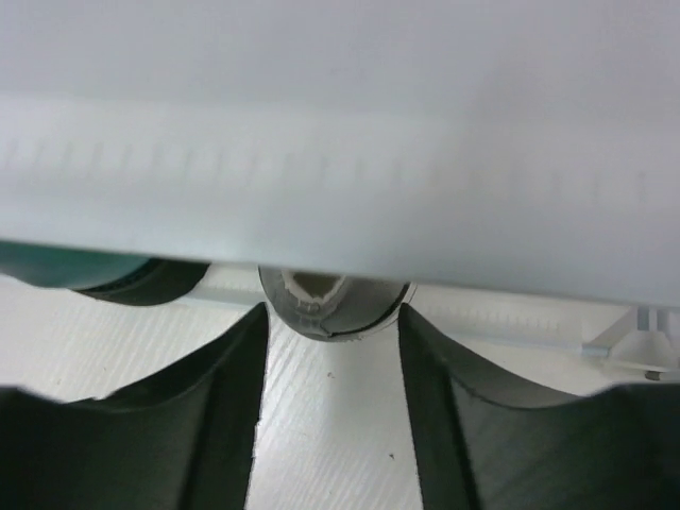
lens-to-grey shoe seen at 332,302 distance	12.7 cm.
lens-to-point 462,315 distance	17.7 cm.
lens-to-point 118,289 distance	16.3 cm.
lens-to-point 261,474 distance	18.9 cm.
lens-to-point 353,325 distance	13.1 cm.
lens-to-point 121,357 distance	20.9 cm.
